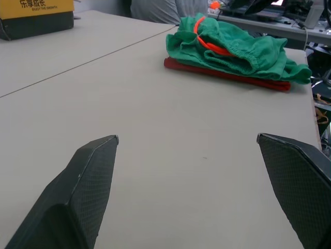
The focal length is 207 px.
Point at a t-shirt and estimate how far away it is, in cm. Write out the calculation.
Position in the image: (222, 76)
Opposite edges: (164, 61), (289, 88)
Span in pixels = √((289 − 164)² + (88 − 61)²) = 128 px
True span ≈ 22.9 cm
Distance from the camera = focal length × true span ÷ span in pixels = 207 × 22.9 ÷ 128 = 37.0 cm
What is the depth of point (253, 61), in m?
0.339
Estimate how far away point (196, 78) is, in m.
0.369
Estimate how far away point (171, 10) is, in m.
0.849
